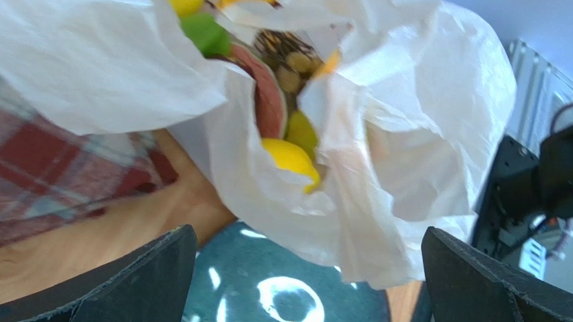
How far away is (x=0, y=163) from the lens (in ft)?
1.07

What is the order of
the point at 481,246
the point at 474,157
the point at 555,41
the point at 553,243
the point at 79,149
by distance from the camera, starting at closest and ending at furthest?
1. the point at 474,157
2. the point at 79,149
3. the point at 481,246
4. the point at 553,243
5. the point at 555,41

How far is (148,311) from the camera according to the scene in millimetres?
107

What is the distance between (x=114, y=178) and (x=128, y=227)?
0.06 m

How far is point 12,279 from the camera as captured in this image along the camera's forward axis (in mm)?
324

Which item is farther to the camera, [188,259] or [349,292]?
[349,292]

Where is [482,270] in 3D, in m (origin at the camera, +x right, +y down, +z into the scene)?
(0.050, 0.028, 0.099)

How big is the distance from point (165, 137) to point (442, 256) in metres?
0.33

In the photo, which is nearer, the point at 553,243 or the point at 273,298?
the point at 273,298

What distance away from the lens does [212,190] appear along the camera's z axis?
0.40m

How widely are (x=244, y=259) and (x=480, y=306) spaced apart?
0.982 feet

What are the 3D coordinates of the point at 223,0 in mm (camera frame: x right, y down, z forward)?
(-43, -109, 290)

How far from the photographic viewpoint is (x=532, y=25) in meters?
0.66

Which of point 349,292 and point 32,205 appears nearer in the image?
point 32,205

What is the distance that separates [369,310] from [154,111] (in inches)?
11.84

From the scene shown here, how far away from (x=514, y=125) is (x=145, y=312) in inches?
24.67

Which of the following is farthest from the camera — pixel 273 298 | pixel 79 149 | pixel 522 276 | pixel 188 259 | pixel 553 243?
pixel 553 243

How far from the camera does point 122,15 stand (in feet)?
0.57

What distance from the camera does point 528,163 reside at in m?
0.56

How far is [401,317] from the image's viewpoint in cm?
42.2

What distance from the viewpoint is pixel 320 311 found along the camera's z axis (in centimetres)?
38.6

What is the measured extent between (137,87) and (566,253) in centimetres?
59.7

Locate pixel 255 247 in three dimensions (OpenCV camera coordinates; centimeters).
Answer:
(-2.9, 8.1, 38.3)
